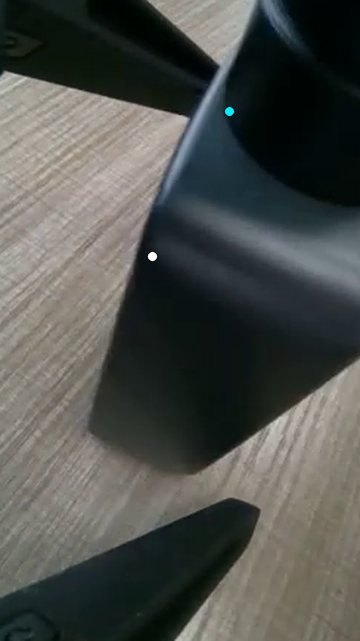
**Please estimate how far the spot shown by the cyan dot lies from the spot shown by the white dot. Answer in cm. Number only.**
2.6

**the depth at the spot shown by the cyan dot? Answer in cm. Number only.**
7.1

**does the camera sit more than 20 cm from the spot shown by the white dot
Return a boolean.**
false

